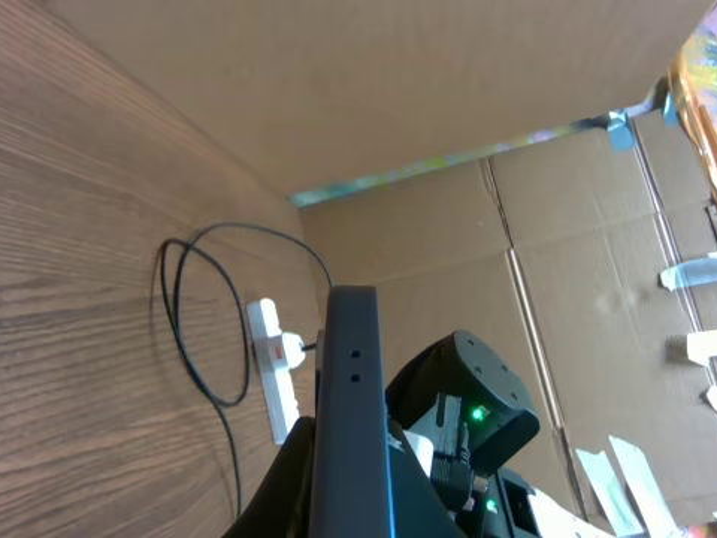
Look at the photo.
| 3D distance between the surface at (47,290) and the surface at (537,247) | 0.91 m |
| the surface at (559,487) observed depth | 0.96 m |
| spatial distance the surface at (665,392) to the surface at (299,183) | 0.83 m |
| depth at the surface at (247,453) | 0.59 m |
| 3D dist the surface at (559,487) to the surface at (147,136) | 0.96 m |
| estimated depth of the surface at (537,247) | 1.03 m |
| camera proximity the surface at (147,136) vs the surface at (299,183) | The surface at (147,136) |
